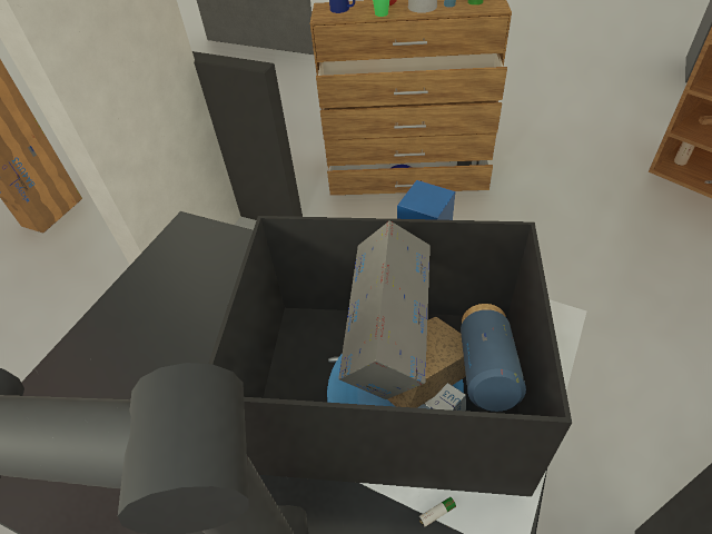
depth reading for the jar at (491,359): 604 millimeters
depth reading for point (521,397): 601 millimeters
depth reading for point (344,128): 2155 millimeters
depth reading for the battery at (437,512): 673 millimeters
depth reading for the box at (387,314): 599 millimeters
